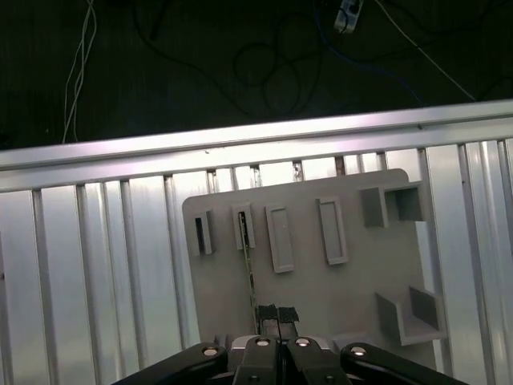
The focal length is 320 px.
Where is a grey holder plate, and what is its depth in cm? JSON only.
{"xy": [335, 256], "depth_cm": 27.6}
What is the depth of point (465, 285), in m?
0.30
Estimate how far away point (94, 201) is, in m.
0.29
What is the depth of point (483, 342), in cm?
29.6
